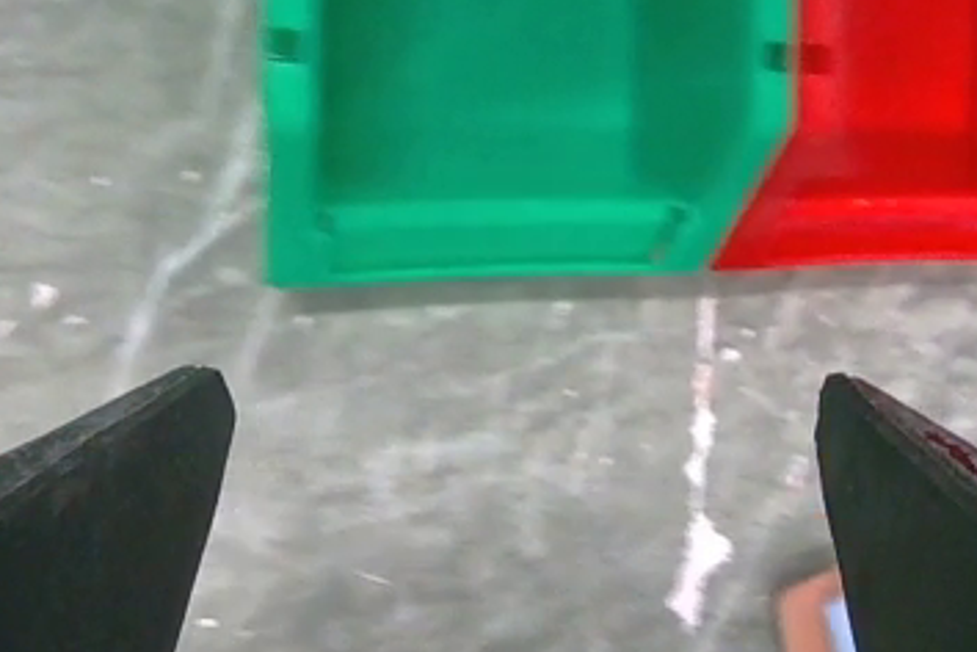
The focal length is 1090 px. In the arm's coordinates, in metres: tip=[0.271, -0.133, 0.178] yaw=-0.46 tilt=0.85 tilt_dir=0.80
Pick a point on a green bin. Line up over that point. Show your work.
Green bin: pixel (525, 87)
Spot straight below the gripper: (382, 285)
Offset right in the picture ~ 0.042 m
Offset up in the picture ~ 0.058 m
Picture right, in the arm's axes = (cos(yaw), sin(yaw)) = (cos(-0.46), sin(-0.46)) = (0.896, -0.444)
Picture up, in the arm's axes = (-sin(yaw), cos(yaw)) = (0.444, 0.896)
Move = offset right * picture right + offset up * picture up = 0.042 * (0.896, -0.444) + 0.058 * (0.444, 0.896) = (0.063, 0.033) m
New position = tip + move = (0.271, -0.133) + (0.063, 0.033) = (0.334, -0.100) m
Length of the move = sqrt(0.063**2 + 0.033**2) = 0.071 m
Already lined up (within 0.02 m)? 0.071 >= 0.02, so no
